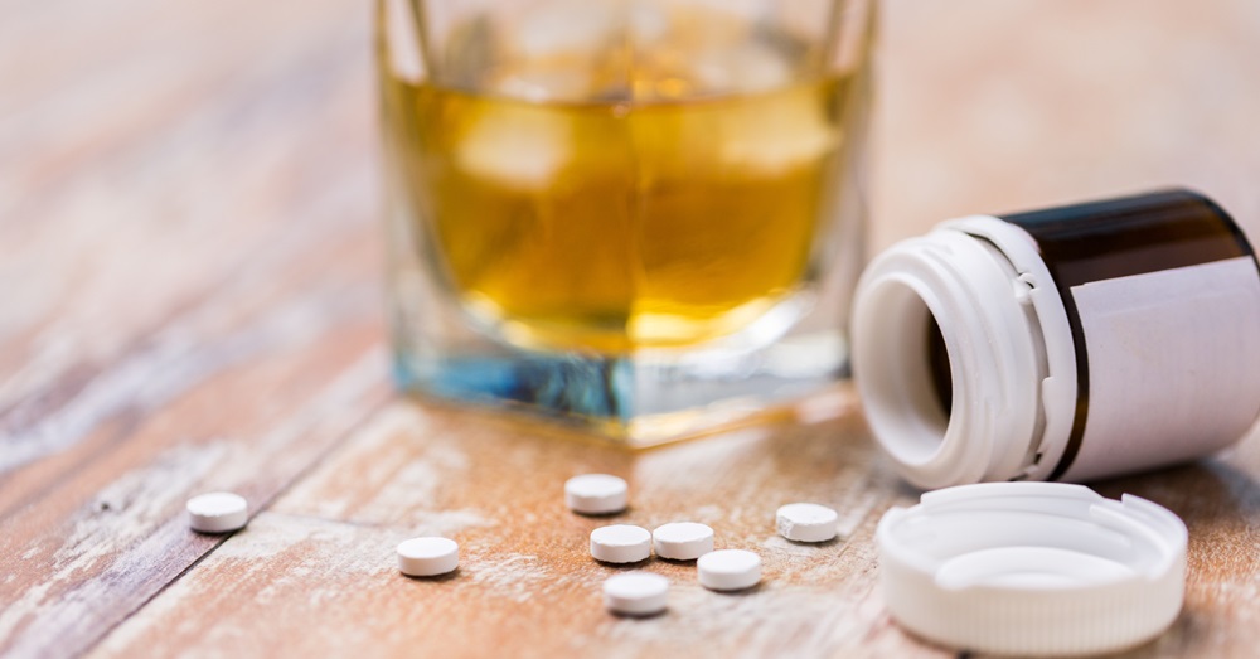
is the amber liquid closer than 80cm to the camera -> Yes.
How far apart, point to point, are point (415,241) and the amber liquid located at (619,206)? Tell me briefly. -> They're about 5cm apart.
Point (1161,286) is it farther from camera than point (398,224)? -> No.
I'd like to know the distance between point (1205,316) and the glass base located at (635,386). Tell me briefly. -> Roughly 10cm in a straight line.
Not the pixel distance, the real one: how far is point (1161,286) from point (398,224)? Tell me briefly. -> approx 14cm
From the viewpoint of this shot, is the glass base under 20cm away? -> No.
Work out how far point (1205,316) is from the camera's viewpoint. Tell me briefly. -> Maybe 43cm.
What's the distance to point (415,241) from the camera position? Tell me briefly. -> Depth: 49cm.
